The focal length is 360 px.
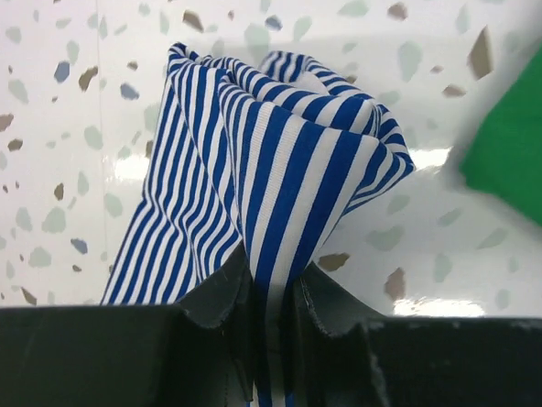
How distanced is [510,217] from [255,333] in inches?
6.72

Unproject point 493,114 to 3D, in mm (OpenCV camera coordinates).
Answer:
(111, -45, 177)

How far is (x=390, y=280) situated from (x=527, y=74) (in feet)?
0.422

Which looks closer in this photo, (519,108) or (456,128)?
(519,108)

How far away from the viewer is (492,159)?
6.89 inches

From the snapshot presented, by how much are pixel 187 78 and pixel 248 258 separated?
0.471 feet

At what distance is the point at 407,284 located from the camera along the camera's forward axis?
0.215 metres

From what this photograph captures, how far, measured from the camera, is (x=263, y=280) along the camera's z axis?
0.350ft

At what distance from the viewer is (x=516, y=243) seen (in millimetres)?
200

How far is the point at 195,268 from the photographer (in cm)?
21.9

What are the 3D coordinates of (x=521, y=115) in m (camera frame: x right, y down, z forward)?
(0.119, -0.042, 0.168)

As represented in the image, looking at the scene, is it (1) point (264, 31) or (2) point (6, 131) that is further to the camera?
(2) point (6, 131)

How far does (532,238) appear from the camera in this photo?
0.648 feet

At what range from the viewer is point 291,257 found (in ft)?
0.348

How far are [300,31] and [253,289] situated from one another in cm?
17.7

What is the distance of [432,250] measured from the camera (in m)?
0.210

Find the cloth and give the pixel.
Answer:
(250, 160)

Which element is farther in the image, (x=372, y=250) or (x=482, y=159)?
(x=372, y=250)
